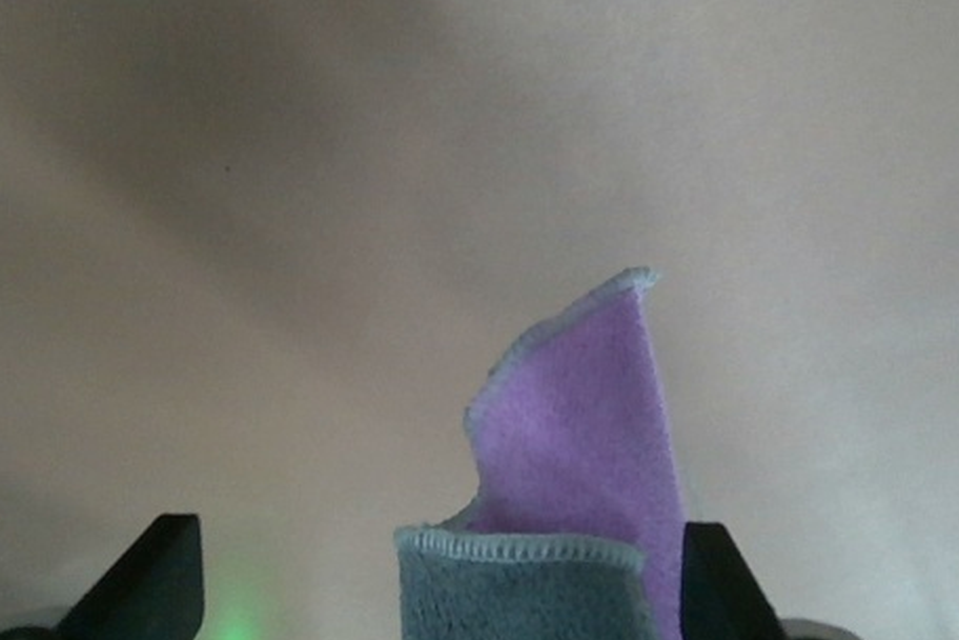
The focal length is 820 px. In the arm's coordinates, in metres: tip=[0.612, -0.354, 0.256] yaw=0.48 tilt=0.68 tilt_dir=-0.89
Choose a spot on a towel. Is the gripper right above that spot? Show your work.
Towel: at (541, 607)
Going straight down, the gripper lands at: (370, 2)
Gap right in the picture ≈ 0.020 m
Gap up in the picture ≈ -0.016 m
Picture right, in the arm's axes = (cos(yaw), sin(yaw)) = (cos(0.48), sin(0.48)) = (0.887, 0.462)
Picture up, in the arm's axes = (-sin(yaw), cos(yaw)) = (-0.462, 0.887)
Move = gap right × picture right + gap up × picture up = 0.020 × (0.887, 0.462) + (-0.016) × (-0.462, 0.887) = (0.025, -0.005) m
Target = tip + move = (0.612, -0.354) + (0.025, -0.005) = (0.637, -0.359) m
Distance to move = √(0.025² + (-0.005)²) = 0.025 m
Lined up (within 0.02 m)? 0.025 ≥ 0.02, so no
